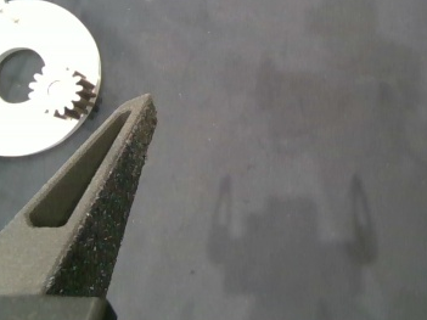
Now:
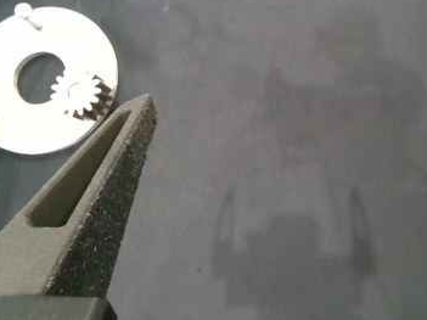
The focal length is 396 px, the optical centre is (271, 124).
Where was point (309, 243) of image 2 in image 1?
[306, 241]
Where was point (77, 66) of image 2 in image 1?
[56, 62]
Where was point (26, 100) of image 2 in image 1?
[4, 99]
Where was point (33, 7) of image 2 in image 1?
[7, 0]
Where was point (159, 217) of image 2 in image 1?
[150, 218]
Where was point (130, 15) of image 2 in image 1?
[112, 5]
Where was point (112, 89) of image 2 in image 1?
[95, 86]
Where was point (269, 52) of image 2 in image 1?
[260, 42]
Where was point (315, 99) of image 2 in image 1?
[309, 90]
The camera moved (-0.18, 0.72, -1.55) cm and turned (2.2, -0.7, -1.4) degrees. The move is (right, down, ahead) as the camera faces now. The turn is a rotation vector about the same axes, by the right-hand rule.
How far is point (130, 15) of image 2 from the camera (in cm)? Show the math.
Match in image 1: (112, 5)
Lens distortion: small
Corrected for the turn = (112, 5) rotated by (-2.2, 0.7, 1.4) degrees = (122, 18)
Parallax in x = 122 - 130 = -8 px, too small to triangulate
Depth: about 37.1 cm
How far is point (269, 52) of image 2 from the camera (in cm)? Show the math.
Match in image 1: (260, 42)
Lens distortion: small
Corrected for the turn = (260, 42) rotated by (-2.2, 0.7, 1.4) degrees = (267, 58)
Parallax in y = 58 - 52 = 6 px, too small to triangulate
Depth: about 35.9 cm
